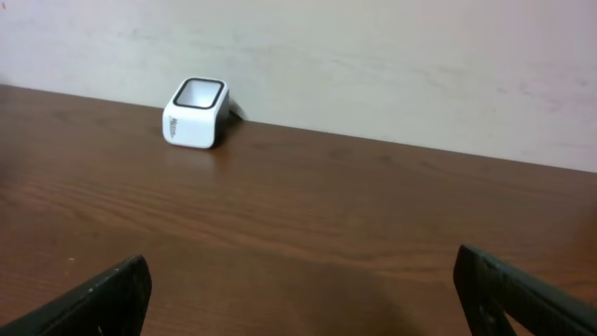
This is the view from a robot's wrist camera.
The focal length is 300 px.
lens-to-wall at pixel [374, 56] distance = 0.523 metres
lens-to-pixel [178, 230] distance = 0.336 metres
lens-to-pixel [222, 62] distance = 0.570 metres
